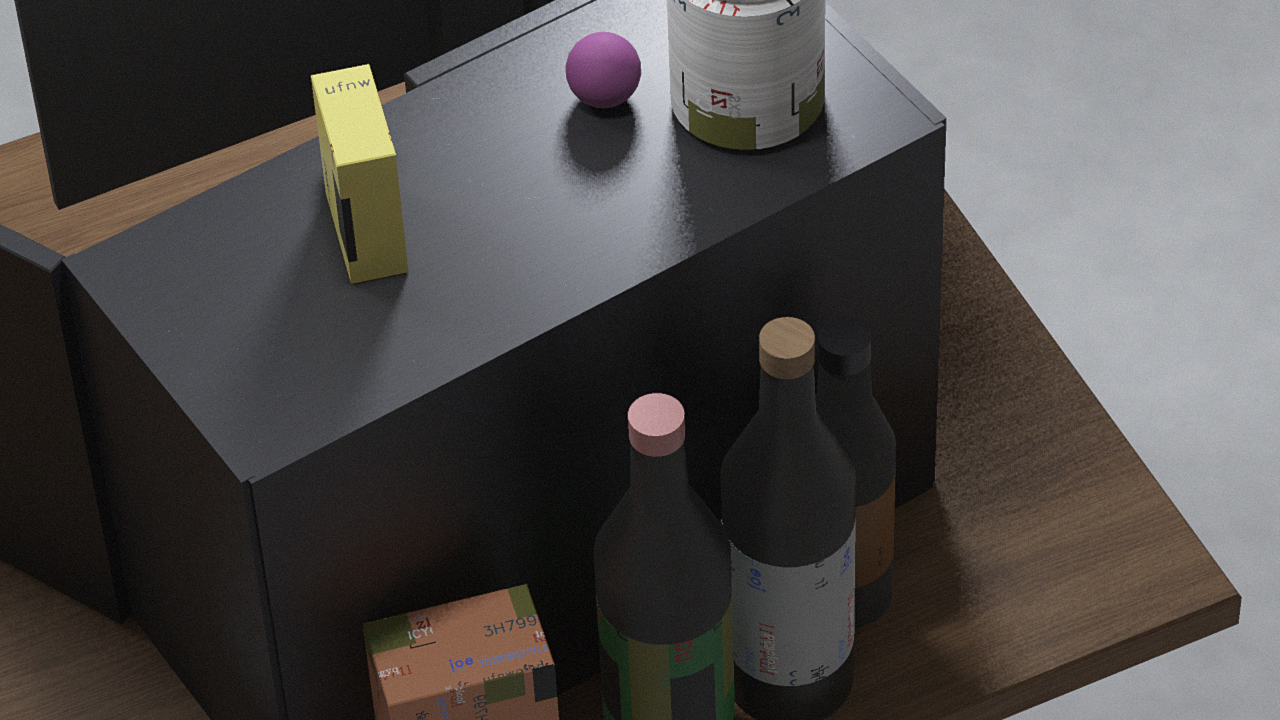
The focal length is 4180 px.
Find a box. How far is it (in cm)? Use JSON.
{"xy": [360, 173], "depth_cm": 221.1}
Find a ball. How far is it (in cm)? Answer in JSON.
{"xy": [603, 69], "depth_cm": 232.5}
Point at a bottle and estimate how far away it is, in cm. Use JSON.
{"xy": [663, 584], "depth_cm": 228.0}
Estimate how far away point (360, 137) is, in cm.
221.6
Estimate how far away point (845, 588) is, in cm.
238.8
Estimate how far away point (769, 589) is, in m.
2.363
